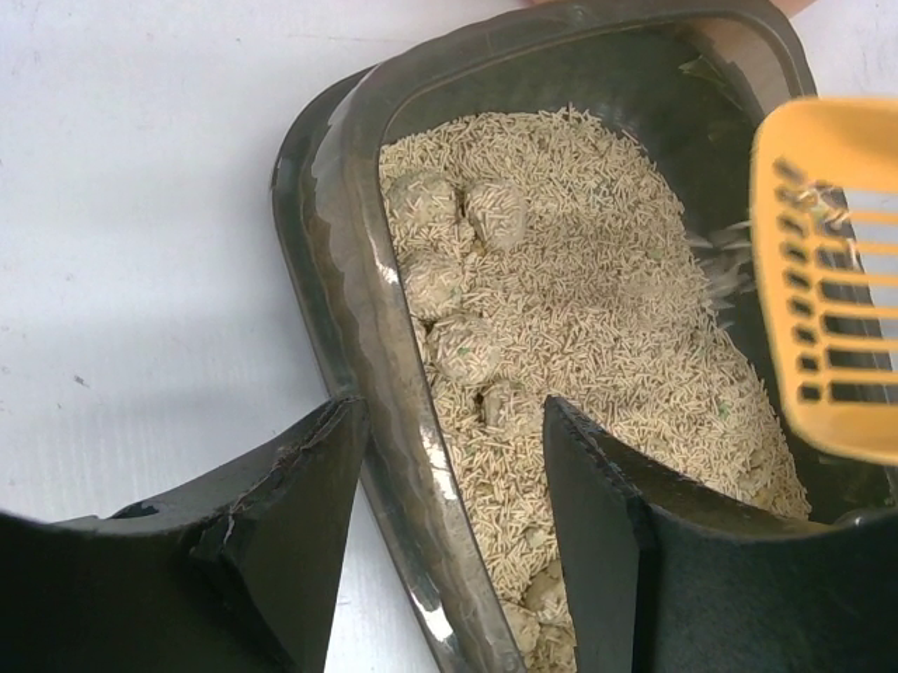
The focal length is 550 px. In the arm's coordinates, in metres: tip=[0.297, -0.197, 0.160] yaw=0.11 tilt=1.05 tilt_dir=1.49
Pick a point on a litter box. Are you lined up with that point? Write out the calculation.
Litter box: pixel (684, 76)
Spot straight below the gripper: (410, 411)
Gap right in the image ≈ 0.154 m
Gap up in the image ≈ 0.179 m
Image right, in the arm's axes = (cos(yaw), sin(yaw)) = (cos(0.11), sin(0.11)) = (0.994, 0.110)
Image up, in the arm's axes = (-sin(yaw), cos(yaw)) = (-0.110, 0.994)
Move = gap right × image right + gap up × image up = 0.154 × (0.994, 0.110) + 0.179 × (-0.110, 0.994) = (0.133, 0.195) m
New position = tip + move = (0.297, -0.197) + (0.133, 0.195) = (0.430, -0.002) m
Length of the move = √(0.133² + 0.195²) = 0.236 m
Lined up (within 0.02 m)? 0.236 ≥ 0.02, so no
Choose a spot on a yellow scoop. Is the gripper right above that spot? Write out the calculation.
Yellow scoop: pixel (824, 160)
Spot straight below the gripper: (410, 411)
Gap right in the image ≈ 0.106 m
Gap up in the image ≈ 0.073 m
Image right, in the arm's axes = (cos(yaw), sin(yaw)) = (cos(0.11), sin(0.11)) = (0.994, 0.110)
Image up, in the arm's axes = (-sin(yaw), cos(yaw)) = (-0.110, 0.994)
Move = gap right × image right + gap up × image up = 0.106 × (0.994, 0.110) + 0.073 × (-0.110, 0.994) = (0.097, 0.084) m
New position = tip + move = (0.297, -0.197) + (0.097, 0.084) = (0.394, -0.113) m
Length of the move = √(0.097² + 0.084²) = 0.128 m
Lined up (within 0.02 m)? 0.128 ≥ 0.02, so no
